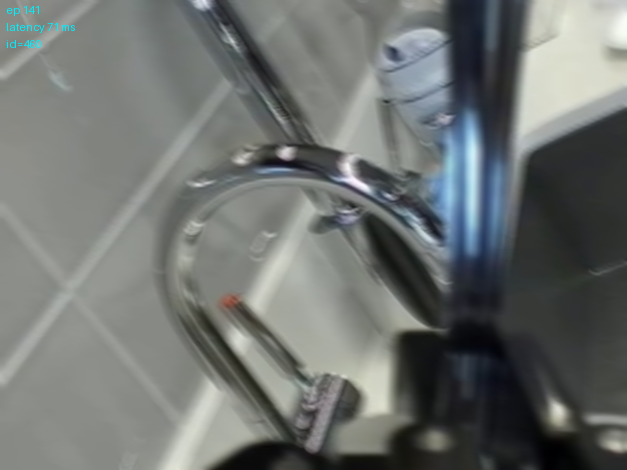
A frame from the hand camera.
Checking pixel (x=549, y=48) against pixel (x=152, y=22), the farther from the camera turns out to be pixel (x=549, y=48).
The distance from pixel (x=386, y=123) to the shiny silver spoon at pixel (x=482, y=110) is 746 mm.
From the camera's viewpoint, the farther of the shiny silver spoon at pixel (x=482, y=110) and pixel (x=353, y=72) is pixel (x=353, y=72).
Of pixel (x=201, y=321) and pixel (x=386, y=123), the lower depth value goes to pixel (x=201, y=321).
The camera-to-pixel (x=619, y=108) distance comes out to 869 mm.
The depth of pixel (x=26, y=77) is 557 mm.
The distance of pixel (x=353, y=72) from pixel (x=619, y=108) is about 227 mm.
